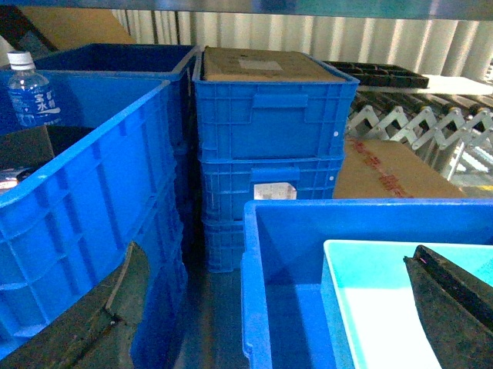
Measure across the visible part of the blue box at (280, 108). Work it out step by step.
Real size ≈ 29.6 cm
Endpoints: (197, 108), (348, 109)
Size in pixels = √((348 - 197)² + (109 - 108)²) = 151 px
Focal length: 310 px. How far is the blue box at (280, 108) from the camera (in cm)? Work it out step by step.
Distance from the camera = focal length × real size / size in pixels = 310 × 29.6 / 151 = 60.8 cm
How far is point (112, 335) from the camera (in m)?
0.08
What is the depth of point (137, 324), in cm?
9.1
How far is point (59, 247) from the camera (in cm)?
26.8
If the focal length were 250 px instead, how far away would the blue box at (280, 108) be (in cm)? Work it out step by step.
Distance from the camera = focal length × real size / size in pixels = 250 × 29.6 / 151 = 49.0 cm
